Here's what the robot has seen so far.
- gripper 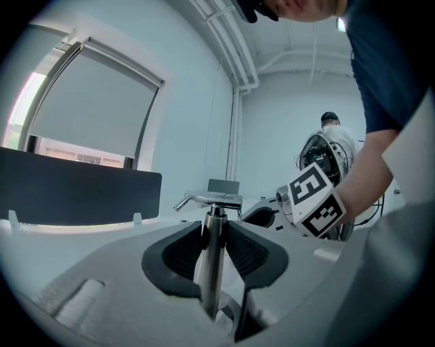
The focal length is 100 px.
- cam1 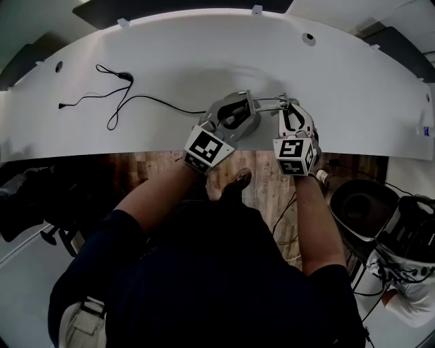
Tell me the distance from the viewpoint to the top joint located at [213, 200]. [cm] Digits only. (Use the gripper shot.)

10.2

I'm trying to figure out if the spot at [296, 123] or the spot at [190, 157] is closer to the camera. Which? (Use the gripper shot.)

spot at [190, 157]

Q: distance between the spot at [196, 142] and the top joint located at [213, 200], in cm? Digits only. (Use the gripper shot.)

82.7

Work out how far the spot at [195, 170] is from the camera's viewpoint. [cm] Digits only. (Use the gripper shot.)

85.1

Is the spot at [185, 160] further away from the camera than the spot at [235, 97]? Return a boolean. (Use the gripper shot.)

false

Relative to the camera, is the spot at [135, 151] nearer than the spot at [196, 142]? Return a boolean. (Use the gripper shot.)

true

